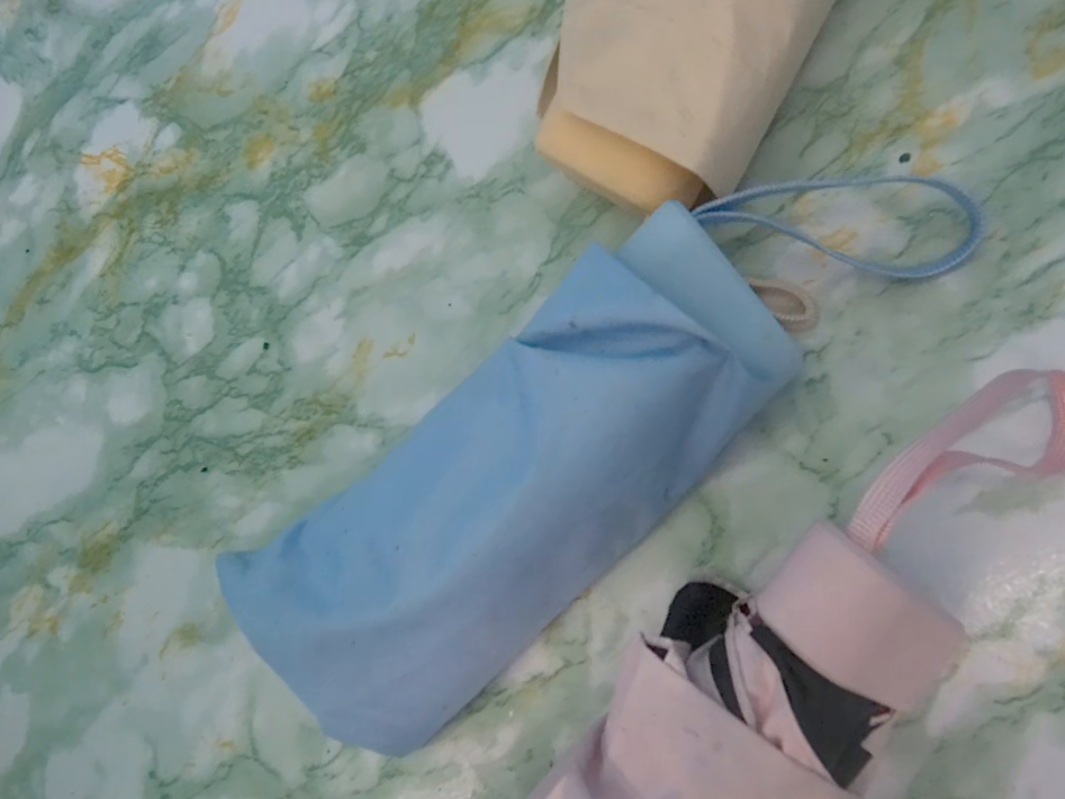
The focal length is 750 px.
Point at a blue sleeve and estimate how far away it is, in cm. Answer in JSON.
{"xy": [511, 499], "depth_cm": 18.4}
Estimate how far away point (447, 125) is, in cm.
26.4
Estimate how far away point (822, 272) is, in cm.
21.3
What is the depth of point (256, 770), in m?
0.249
